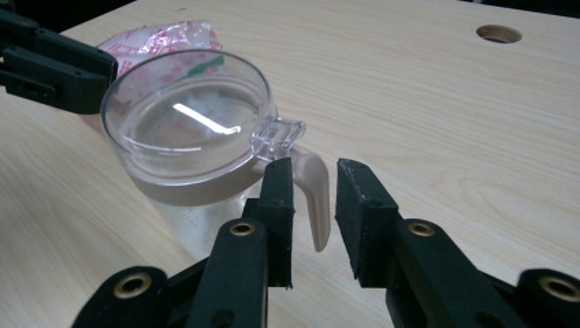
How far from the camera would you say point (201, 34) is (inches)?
Approximately 11.2 in
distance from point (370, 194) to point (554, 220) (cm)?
Approximately 20.0 cm
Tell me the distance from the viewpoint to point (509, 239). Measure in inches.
Approximately 7.6 in
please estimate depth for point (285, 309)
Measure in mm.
Approximately 174 mm
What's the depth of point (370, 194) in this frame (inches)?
Approximately 3.1 in
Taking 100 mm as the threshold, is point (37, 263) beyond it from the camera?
Yes
